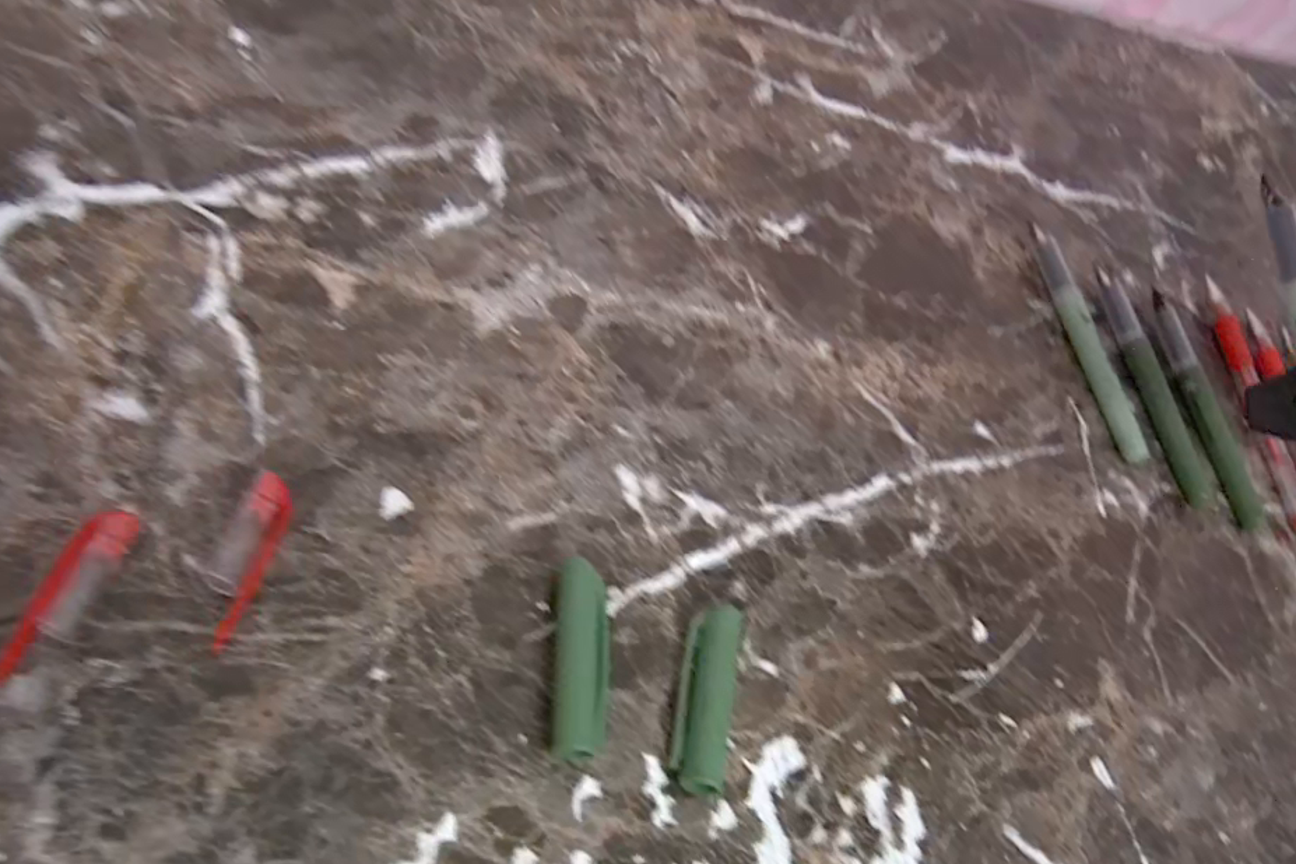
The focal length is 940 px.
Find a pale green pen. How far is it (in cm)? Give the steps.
Location: (1117, 411)
Edges: (1041, 232), (1138, 465)
Apparent span = √((1138 - 1041)² + (465 - 232)²) = 252 px
Physical span ≈ 11.7 cm
Distance from the camera = focal length × physical span / apparent span = 940 × 11.7 / 252 = 43.6 cm
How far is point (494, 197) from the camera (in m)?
0.353
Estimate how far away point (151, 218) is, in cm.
29.9
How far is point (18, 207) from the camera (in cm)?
28.4
